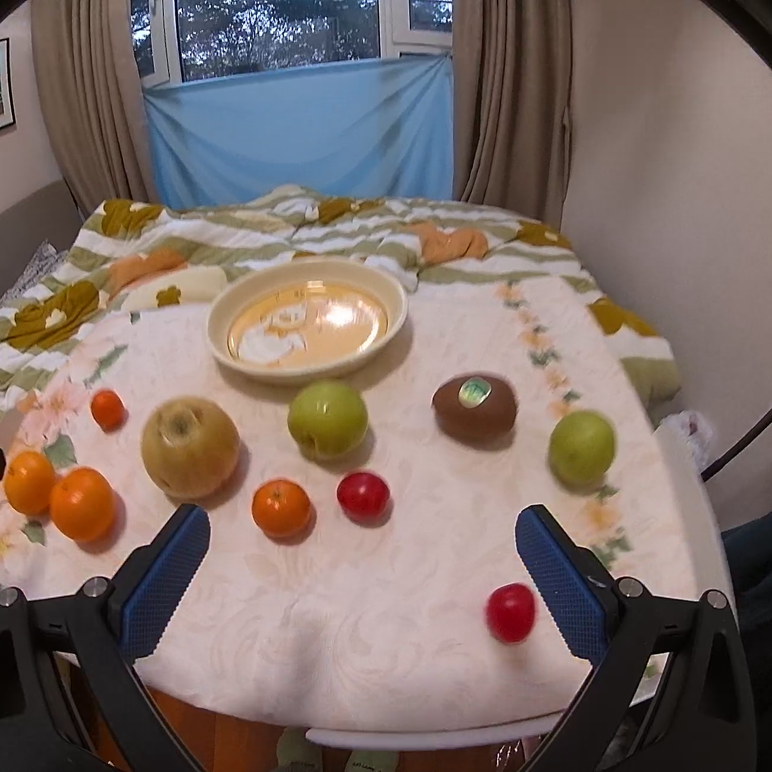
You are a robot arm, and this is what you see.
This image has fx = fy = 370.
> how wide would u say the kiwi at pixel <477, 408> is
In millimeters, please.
61 mm
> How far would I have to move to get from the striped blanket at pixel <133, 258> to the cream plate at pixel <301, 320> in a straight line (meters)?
0.797 m
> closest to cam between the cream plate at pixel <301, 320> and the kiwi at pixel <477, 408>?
the kiwi
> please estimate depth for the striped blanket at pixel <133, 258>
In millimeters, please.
818 mm
